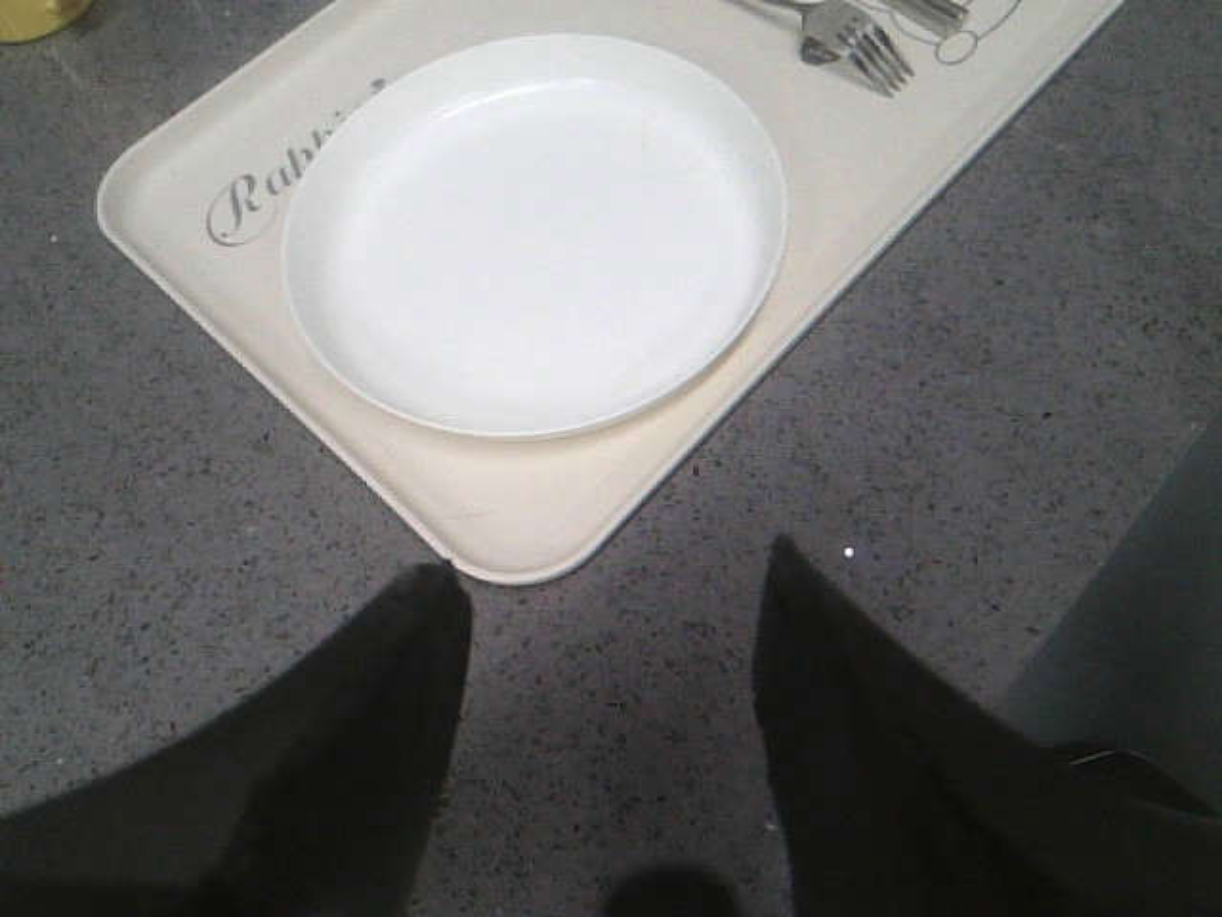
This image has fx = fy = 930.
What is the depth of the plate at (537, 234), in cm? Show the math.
Physical span ≈ 18.4 cm
Opposite edges: (285, 235), (783, 235)
Span in pixels = 783 - 285 = 498 px
Depth = focal length · physical span / span in pixels = 930 · 18.4 / 498 = 34.4 cm
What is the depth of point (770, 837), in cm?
25.3
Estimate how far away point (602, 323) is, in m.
0.336
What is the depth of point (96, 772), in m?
0.280
